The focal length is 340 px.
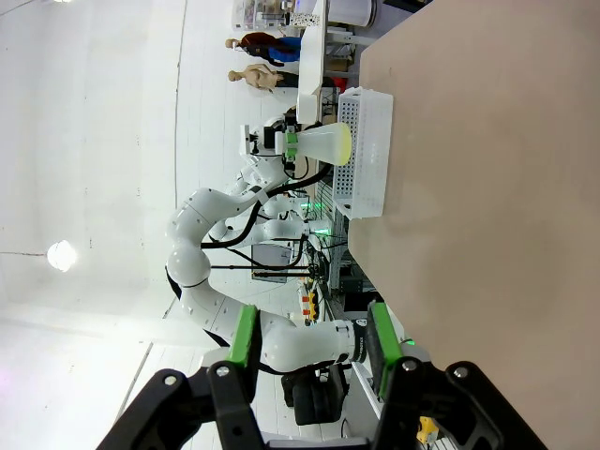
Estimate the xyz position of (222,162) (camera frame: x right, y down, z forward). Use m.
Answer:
(-0.951, -0.811, 3.947)

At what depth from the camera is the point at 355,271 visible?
210.4cm

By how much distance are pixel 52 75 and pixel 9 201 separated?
1.784m

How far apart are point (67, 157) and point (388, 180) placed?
14.086ft

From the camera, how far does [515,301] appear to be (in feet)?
1.030

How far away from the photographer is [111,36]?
3.196 m

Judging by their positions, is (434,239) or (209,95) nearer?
(434,239)

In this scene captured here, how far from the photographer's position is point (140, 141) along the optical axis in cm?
367.1

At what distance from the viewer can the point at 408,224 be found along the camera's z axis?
60.6 cm

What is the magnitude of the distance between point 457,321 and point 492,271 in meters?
0.107

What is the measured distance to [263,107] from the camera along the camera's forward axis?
382.5cm

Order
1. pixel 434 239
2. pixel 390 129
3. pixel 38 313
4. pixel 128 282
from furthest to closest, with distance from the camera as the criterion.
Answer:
pixel 128 282 → pixel 38 313 → pixel 390 129 → pixel 434 239

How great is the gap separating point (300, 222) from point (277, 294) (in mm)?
1301

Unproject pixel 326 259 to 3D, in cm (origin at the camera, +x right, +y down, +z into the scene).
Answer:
(14.7, 17.2, 199.4)

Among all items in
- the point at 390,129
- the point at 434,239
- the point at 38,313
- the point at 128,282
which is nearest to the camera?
the point at 434,239

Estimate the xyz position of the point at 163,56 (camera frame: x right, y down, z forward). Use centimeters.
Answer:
(-163.6, -205.4, 342.5)

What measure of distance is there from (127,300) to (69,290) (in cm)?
89.6

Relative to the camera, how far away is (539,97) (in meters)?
0.268

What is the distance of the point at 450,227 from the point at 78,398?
306.1cm

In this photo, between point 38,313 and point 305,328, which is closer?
point 305,328

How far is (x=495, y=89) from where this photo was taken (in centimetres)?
34.0

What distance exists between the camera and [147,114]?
360.0cm

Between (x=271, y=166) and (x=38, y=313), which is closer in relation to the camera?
(x=271, y=166)
